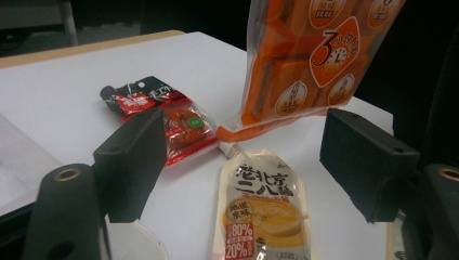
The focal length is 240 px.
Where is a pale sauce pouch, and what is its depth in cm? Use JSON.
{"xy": [262, 223], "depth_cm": 19.9}
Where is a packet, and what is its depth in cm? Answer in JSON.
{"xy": [147, 94], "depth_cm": 32.0}
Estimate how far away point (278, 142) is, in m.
0.33
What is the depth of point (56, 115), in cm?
27.3
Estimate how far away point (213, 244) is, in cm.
18.9
